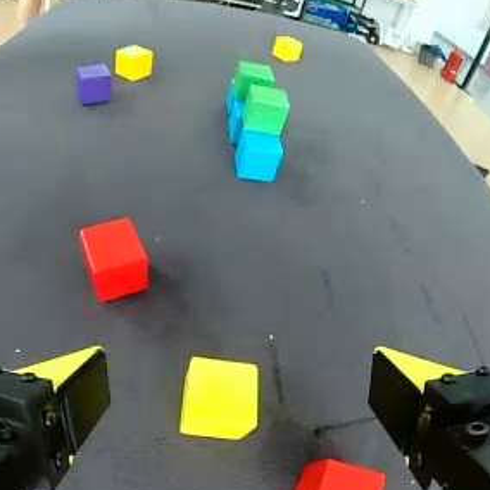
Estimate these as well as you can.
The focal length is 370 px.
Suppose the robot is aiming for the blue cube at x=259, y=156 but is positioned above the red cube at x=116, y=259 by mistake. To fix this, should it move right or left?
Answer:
right
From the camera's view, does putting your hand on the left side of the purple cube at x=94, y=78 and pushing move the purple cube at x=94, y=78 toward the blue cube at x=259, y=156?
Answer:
yes
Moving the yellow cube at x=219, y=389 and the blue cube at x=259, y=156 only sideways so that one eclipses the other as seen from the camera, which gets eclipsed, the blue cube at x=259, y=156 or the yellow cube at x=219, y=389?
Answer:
the blue cube
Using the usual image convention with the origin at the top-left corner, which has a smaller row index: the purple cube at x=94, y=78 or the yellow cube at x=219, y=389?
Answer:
the purple cube
